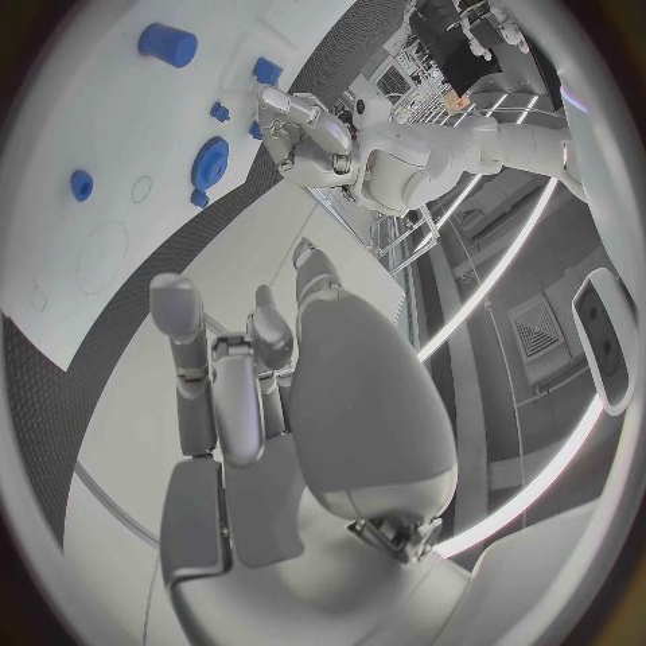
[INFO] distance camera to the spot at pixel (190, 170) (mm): 158
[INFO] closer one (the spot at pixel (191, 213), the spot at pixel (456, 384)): spot at pixel (191, 213)
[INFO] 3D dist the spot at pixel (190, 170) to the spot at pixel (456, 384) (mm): 2986
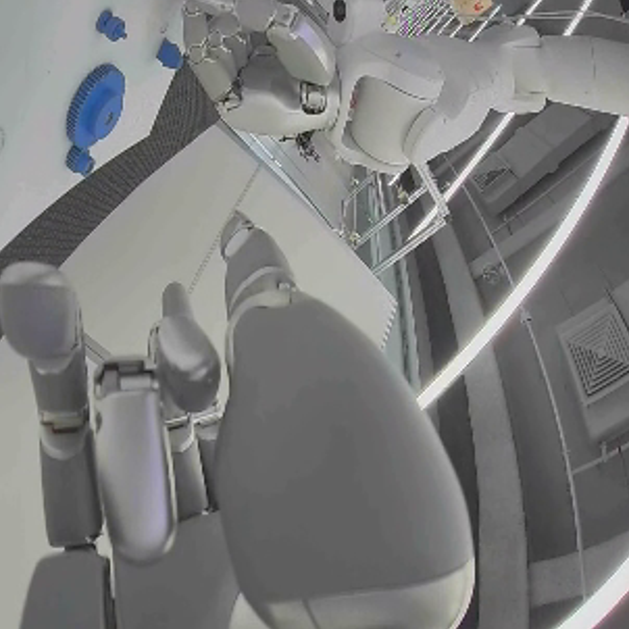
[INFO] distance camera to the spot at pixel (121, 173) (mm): 321
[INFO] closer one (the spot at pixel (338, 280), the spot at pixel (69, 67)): spot at pixel (69, 67)
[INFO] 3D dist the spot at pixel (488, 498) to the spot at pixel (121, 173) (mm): 2842
